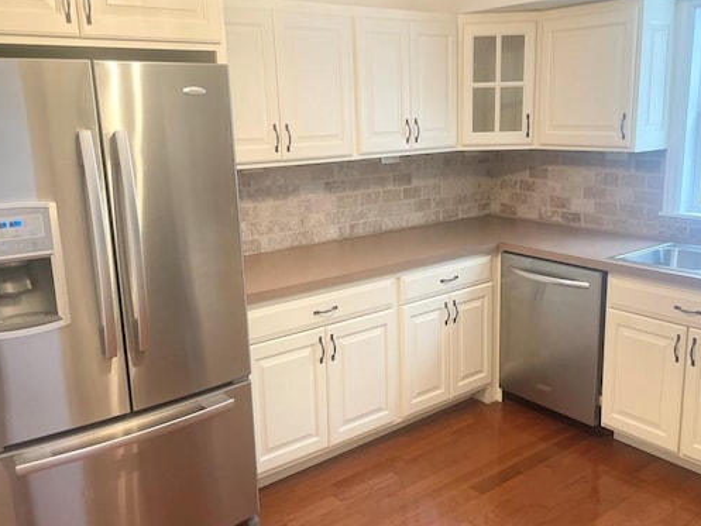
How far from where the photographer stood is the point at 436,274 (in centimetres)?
302

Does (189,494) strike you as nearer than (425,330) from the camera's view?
Yes

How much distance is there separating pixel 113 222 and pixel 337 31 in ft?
4.70

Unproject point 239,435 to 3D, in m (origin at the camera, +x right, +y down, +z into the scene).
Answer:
(-0.40, 0.63, 2.38)

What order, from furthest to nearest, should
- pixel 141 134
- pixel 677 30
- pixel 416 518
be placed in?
pixel 677 30
pixel 416 518
pixel 141 134

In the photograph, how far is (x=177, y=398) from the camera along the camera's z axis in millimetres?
2219

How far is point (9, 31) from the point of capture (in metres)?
1.89

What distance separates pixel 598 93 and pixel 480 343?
135 cm

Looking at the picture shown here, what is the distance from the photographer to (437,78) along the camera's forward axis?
326 cm

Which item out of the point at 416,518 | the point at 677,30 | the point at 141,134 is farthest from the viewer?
the point at 677,30

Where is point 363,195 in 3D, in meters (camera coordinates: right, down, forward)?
(0.07, -0.36, 3.44)

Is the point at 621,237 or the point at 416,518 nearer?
the point at 416,518

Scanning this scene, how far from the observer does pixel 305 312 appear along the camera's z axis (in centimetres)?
263

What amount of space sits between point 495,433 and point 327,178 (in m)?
1.52

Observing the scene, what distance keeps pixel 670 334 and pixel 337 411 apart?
1437 mm

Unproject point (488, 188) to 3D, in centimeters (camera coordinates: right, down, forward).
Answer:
(86, -47, 401)

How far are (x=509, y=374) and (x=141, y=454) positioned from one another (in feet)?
6.29

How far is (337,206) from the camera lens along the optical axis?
3.35 m

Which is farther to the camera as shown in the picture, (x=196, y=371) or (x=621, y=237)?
(x=621, y=237)

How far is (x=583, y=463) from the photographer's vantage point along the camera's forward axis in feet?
9.27

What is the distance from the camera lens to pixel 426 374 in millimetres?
3104

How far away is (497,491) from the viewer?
2.66 m

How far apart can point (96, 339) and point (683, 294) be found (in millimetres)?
2174
